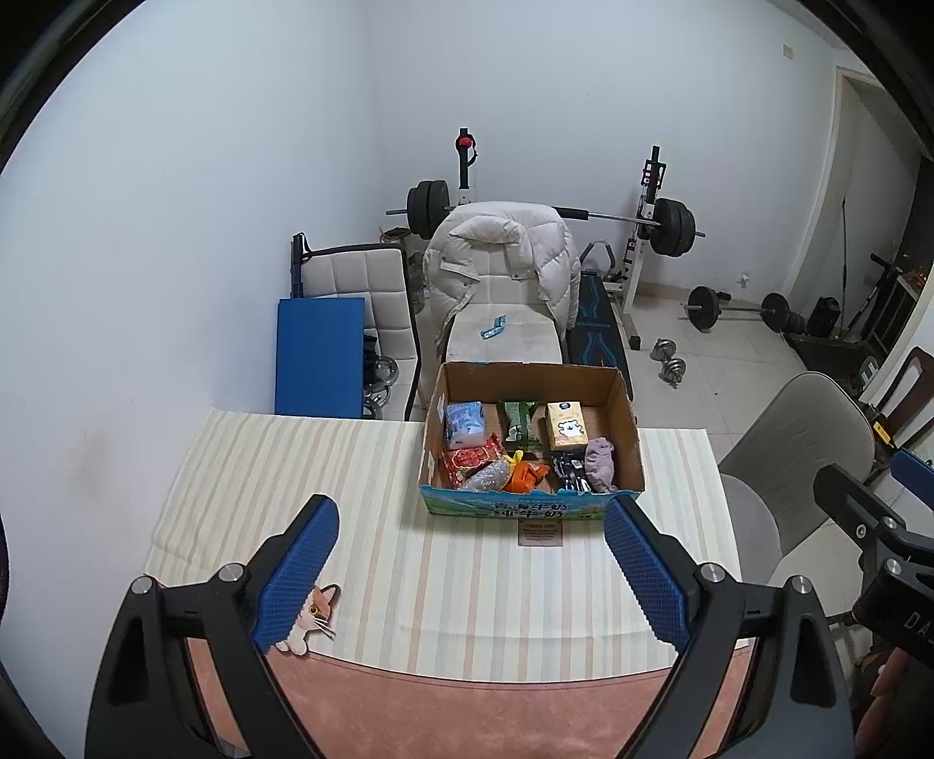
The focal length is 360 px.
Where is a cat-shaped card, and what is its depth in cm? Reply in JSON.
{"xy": [310, 619], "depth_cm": 45.2}
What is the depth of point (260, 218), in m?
0.831
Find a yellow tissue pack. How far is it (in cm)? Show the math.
Position in the image: (568, 430)
Edge pixels: (547, 428), (584, 424)
Apparent size = sqrt((584 - 547)^2 + (428 - 424)^2) = 37 px
True size: about 6.7 cm
Distance from the camera = focal length * true size / apparent size = 360 * 6.7 / 37 = 65.2 cm
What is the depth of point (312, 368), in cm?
105.6
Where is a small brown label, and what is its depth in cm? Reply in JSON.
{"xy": [540, 533], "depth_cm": 54.8}
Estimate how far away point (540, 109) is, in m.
1.417
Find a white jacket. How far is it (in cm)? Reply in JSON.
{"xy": [547, 251], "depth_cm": 125.5}
